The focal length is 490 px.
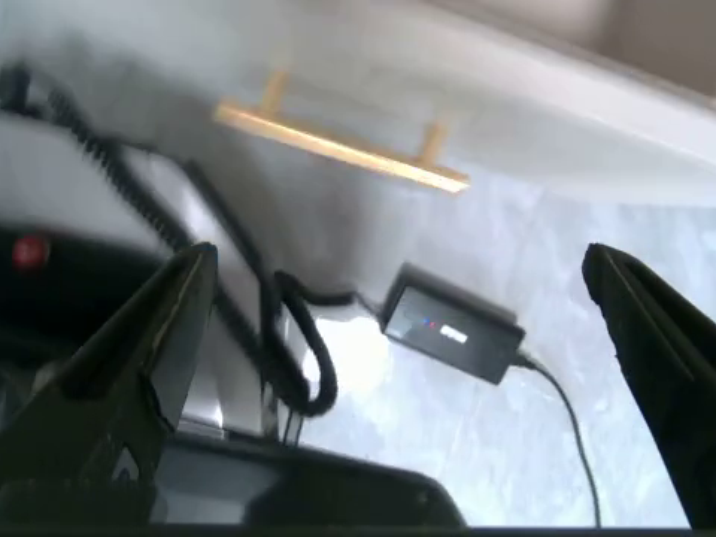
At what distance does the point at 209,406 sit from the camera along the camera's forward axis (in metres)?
0.58

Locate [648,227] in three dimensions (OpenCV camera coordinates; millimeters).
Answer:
(493, -70, 813)

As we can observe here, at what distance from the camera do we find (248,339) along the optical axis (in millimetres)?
579

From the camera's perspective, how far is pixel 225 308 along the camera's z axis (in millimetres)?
563

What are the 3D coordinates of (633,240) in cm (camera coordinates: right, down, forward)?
(46.8, -4.7, 81.4)

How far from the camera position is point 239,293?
573 millimetres

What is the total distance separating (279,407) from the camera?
616 mm

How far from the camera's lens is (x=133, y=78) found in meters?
0.72

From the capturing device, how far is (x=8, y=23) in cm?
69.3

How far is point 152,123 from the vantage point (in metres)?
0.73

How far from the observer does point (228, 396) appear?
0.58 m
